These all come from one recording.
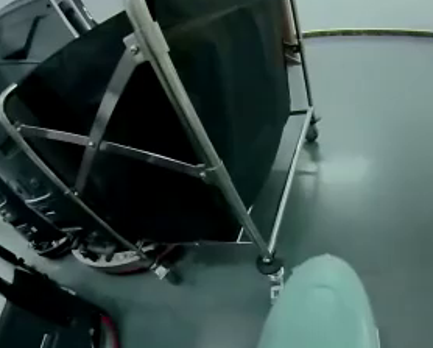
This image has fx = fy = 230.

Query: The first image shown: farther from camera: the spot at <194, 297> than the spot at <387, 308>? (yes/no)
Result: Yes
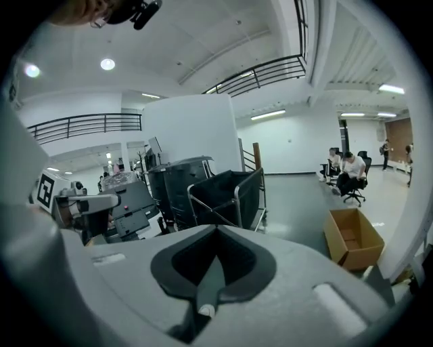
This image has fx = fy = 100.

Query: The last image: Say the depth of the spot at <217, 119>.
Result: 153.4 cm
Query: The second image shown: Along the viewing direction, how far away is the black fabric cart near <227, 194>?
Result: 72.8 cm
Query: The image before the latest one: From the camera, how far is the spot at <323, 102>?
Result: 151.6 cm
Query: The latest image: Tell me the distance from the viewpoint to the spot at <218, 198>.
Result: 77.4 cm
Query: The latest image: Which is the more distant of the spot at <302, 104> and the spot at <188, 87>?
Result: The spot at <188, 87>
